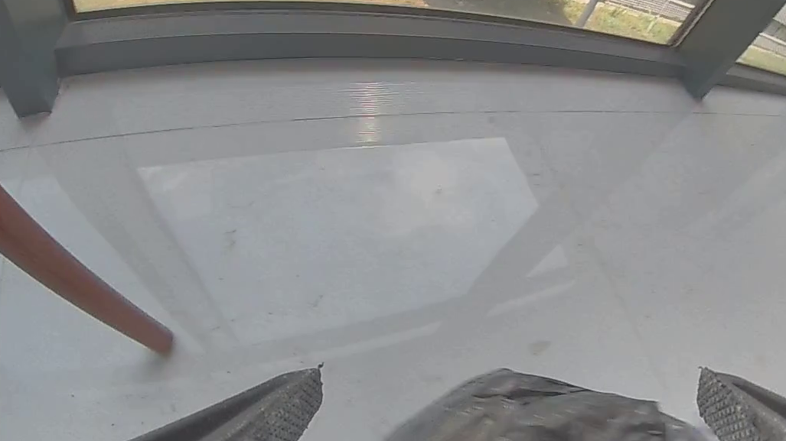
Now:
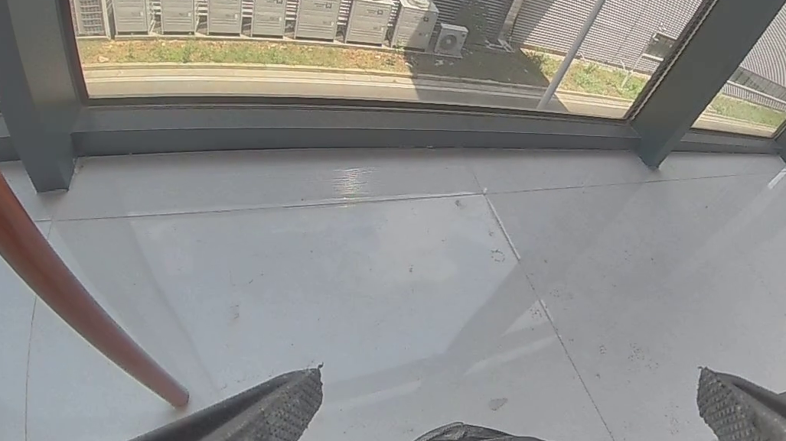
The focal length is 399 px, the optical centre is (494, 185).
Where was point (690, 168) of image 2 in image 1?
[735, 104]
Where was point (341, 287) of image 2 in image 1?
[356, 210]
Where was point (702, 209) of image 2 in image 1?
[747, 147]
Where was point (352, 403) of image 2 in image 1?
[366, 346]
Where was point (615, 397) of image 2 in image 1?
[665, 343]
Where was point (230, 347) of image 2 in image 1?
[225, 280]
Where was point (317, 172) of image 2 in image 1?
[330, 84]
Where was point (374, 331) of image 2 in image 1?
[395, 261]
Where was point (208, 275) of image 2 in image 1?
[202, 198]
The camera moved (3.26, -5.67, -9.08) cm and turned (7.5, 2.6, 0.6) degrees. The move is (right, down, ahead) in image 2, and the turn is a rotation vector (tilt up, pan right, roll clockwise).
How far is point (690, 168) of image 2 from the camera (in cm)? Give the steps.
In image 1: (735, 104)
Lens distortion: too large to triangulate
Depth by eye ≈ 133.1 cm
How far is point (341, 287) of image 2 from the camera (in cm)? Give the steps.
In image 1: (356, 210)
Lens distortion: too large to triangulate
Depth by eye ≈ 58.3 cm
